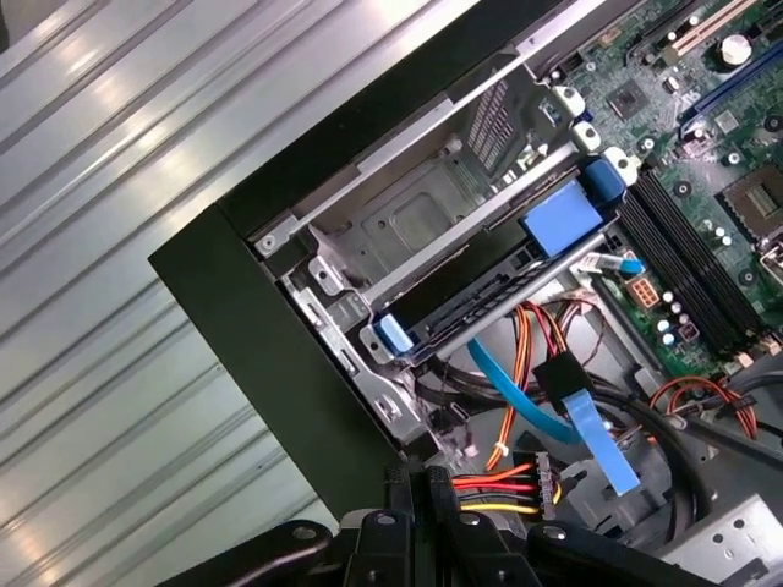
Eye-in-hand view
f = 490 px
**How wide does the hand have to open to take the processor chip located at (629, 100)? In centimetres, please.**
2.3cm

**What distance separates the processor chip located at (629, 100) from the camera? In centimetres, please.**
32.8cm

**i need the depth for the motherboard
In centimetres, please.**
32.8cm

